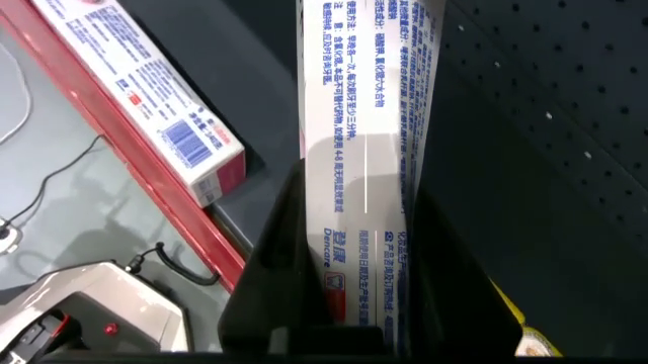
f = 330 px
**The spot at pixel (26, 173) is how far from the camera (cm)?**
107.9 cm

**How far away from the viewer does the spot at pixel (550, 235) sit (cm)?**
32.4 cm

**Which one is less deep in the scene, the spot at pixel (248, 199) or the spot at pixel (74, 341)?**
The spot at pixel (248, 199)

**The spot at pixel (143, 334): how much farther than the spot at pixel (263, 53) (cm)?**
49.4 cm

**How far off is the spot at pixel (521, 252) from whoever took this picture (cm)?**
31.0 cm

